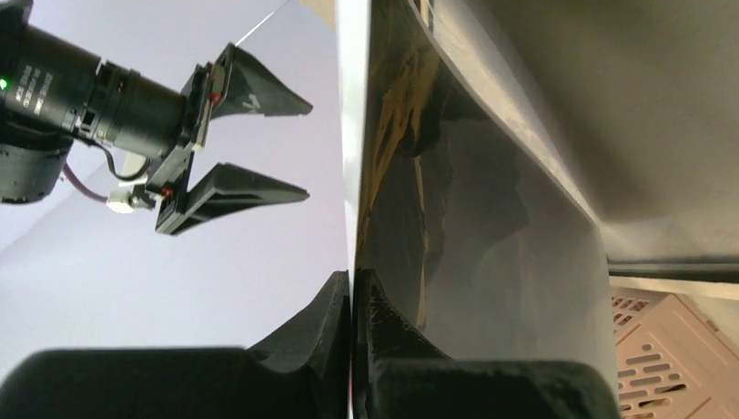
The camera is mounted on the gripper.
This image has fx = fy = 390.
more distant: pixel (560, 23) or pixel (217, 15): pixel (217, 15)
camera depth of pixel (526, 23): 25.8 cm
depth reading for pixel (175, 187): 31.8 cm
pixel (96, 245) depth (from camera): 82.0 cm
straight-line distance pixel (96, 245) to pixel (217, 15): 52.9 cm
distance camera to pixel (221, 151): 79.9 cm
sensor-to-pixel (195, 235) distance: 78.1 cm
